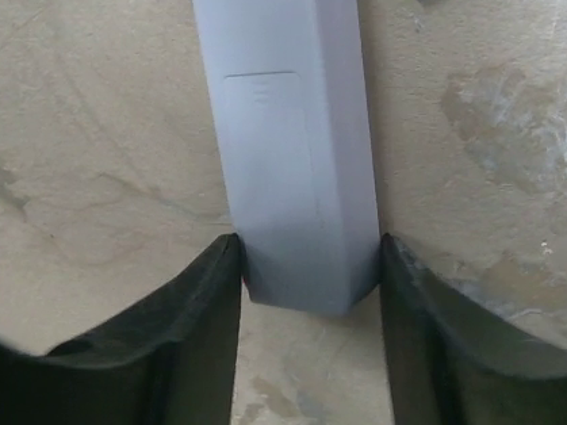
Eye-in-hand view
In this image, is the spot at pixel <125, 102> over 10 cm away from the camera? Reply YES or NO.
YES.
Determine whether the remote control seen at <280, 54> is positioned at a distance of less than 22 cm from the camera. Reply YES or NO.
YES.
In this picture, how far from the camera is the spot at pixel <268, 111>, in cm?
12.2 cm.
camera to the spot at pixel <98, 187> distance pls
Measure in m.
0.175 m.
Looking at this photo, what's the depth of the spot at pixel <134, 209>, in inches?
6.8 in.
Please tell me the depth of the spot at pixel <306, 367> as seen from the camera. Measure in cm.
17.7 cm.
